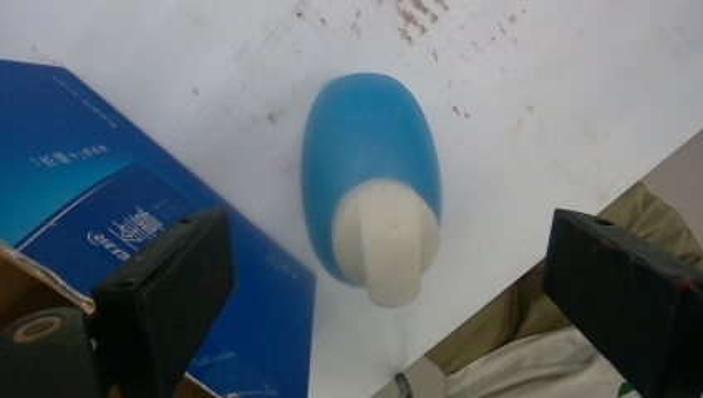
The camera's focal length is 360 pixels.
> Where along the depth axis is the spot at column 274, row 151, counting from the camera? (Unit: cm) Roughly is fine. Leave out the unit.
28
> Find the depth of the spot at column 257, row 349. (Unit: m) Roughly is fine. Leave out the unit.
0.19
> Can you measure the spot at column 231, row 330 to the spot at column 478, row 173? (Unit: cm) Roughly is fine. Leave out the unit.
23
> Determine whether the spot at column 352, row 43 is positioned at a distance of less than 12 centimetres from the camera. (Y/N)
N.
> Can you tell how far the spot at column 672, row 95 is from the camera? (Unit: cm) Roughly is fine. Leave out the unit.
30
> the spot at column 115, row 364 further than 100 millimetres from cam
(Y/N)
N.
